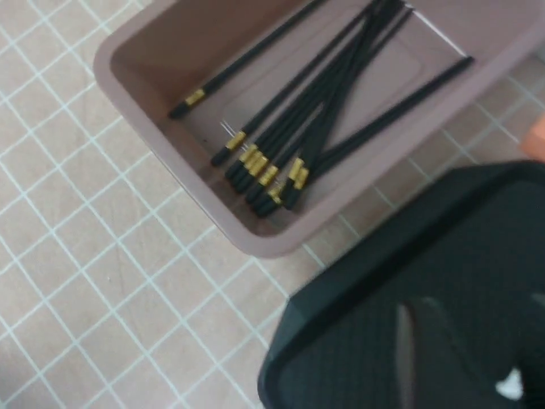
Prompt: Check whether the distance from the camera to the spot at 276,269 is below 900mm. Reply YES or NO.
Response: YES

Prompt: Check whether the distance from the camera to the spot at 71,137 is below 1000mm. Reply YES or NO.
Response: YES

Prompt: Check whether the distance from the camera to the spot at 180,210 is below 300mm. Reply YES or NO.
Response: NO

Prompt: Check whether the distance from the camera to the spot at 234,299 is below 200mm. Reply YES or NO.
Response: NO

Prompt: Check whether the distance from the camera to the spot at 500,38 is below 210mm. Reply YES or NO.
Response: NO

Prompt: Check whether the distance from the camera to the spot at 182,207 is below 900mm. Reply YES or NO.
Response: YES

